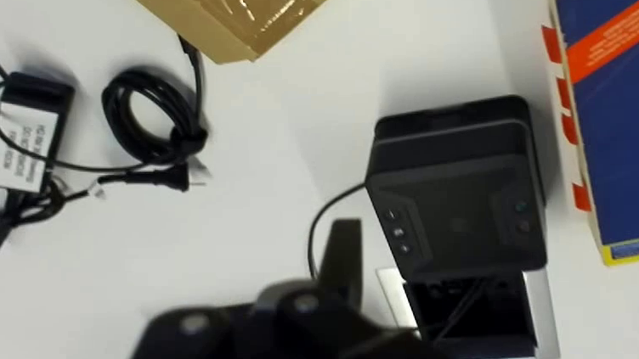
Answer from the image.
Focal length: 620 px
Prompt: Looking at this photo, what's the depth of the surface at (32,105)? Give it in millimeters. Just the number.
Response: 534

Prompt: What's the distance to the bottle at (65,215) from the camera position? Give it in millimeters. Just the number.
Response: Not visible.

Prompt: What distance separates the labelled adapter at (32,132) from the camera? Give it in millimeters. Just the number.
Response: 550

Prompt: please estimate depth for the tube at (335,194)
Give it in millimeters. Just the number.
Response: Tube not visible.

